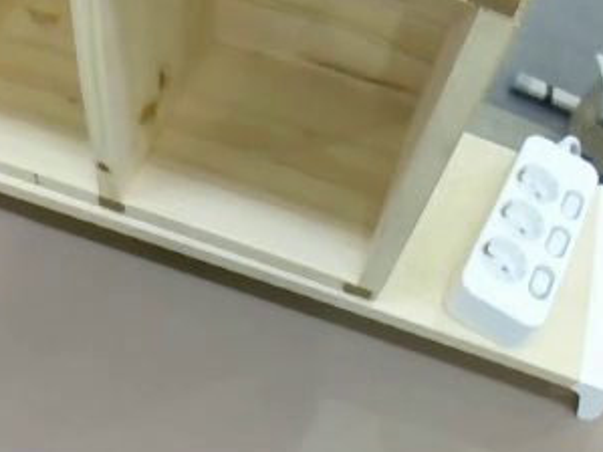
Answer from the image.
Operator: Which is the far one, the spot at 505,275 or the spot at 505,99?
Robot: spot at 505,99
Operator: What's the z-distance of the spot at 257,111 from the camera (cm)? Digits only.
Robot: 57.8
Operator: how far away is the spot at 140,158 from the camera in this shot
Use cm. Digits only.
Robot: 53.0
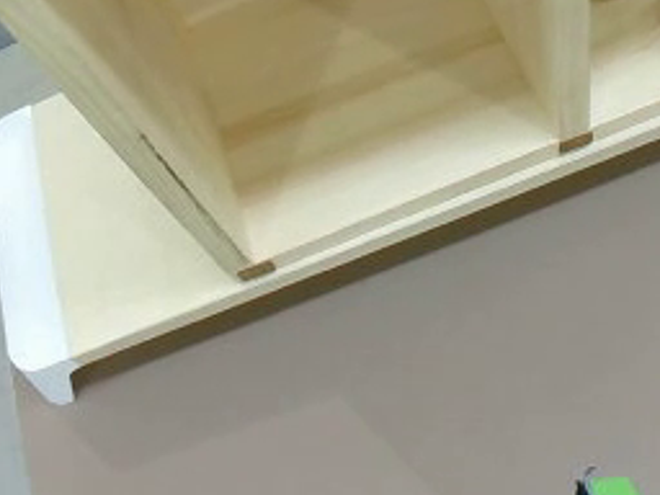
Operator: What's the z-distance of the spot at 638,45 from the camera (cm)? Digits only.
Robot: 50.8
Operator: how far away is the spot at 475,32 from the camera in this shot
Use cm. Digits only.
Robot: 54.2
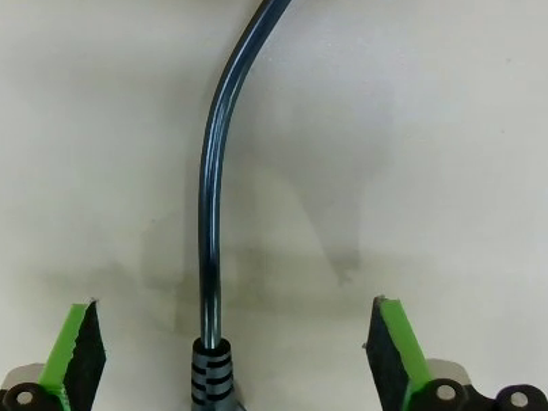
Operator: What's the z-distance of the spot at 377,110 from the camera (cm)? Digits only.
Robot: 14.8
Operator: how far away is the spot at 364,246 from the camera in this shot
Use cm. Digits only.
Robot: 16.3
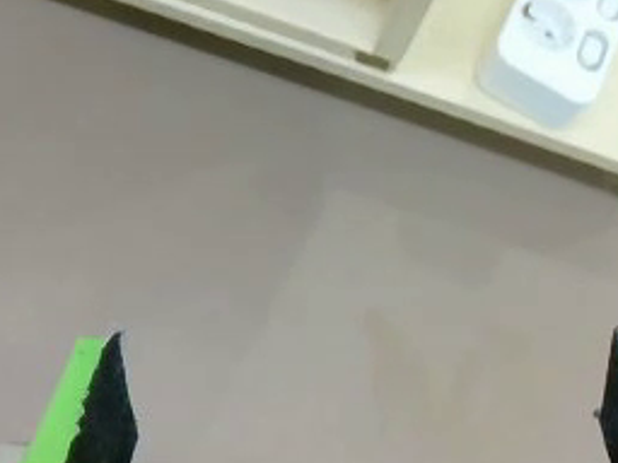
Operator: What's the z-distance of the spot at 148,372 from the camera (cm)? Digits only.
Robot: 50.1
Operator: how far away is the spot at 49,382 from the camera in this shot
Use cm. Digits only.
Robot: 49.1
